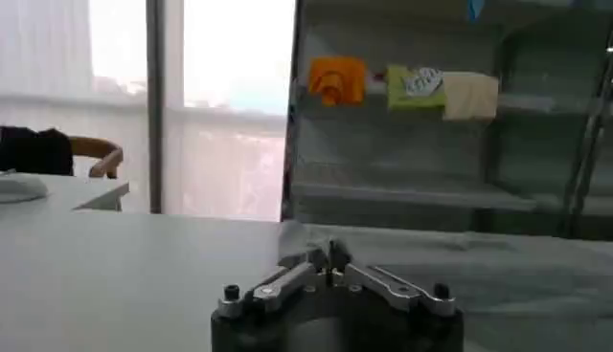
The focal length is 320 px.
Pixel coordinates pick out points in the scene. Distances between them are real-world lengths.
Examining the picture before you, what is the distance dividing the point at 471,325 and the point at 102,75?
1.881m

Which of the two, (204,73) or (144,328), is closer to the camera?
(144,328)

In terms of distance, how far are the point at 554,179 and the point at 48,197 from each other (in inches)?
56.45

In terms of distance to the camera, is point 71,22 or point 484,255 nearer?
point 484,255

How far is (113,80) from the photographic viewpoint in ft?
5.235

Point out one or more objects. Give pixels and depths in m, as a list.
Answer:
- shirt (498, 278): 0.412 m

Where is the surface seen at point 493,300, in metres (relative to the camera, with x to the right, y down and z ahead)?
(0.212, 0.138, 0.357)

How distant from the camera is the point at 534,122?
3.953 ft

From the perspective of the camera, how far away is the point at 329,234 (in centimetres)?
50.8

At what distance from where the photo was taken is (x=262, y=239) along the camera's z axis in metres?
0.467

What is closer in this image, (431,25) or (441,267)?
(441,267)

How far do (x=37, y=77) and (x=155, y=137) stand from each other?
650 millimetres

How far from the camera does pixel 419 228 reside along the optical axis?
4.910ft

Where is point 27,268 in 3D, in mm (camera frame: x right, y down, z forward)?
(-304, 96, 340)

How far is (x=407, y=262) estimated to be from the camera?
0.436 meters

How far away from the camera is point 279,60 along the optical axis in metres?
1.544

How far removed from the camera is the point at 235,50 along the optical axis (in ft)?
5.076

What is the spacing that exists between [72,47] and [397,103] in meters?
1.607
